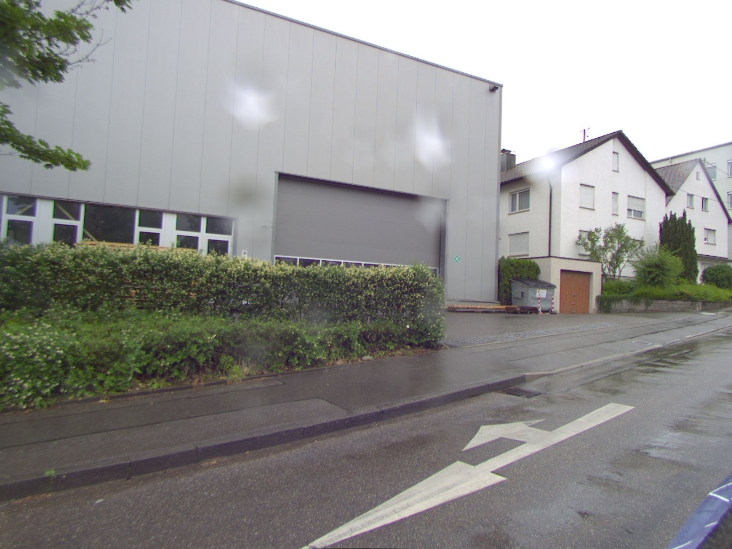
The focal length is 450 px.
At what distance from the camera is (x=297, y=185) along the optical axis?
18269 mm

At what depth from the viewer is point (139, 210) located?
1543 centimetres

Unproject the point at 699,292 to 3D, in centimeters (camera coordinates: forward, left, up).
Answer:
(2153, -1560, -80)

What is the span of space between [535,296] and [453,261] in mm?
4146

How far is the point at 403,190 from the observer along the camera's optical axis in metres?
19.9

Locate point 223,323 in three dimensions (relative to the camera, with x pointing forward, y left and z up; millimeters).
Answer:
(6862, 2153, -720)

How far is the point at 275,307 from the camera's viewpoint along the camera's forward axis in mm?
8042

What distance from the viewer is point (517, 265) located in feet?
73.5

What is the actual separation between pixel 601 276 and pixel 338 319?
67.2 feet

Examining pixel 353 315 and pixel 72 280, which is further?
pixel 353 315

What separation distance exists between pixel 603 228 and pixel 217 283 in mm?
24091

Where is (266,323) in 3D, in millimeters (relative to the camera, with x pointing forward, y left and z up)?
(6763, 1477, -696)

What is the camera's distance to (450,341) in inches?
390

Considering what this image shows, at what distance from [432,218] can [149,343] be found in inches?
659

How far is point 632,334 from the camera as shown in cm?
1252

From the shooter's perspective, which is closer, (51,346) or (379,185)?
(51,346)

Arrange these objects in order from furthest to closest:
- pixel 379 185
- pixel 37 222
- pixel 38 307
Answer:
pixel 379 185
pixel 37 222
pixel 38 307

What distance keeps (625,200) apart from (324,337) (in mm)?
28475

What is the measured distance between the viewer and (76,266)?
663 centimetres

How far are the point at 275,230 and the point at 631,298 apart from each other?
58.6 feet

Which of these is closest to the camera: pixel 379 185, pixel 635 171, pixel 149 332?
pixel 149 332

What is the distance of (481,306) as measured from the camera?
21454mm

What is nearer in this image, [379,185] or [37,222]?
[37,222]
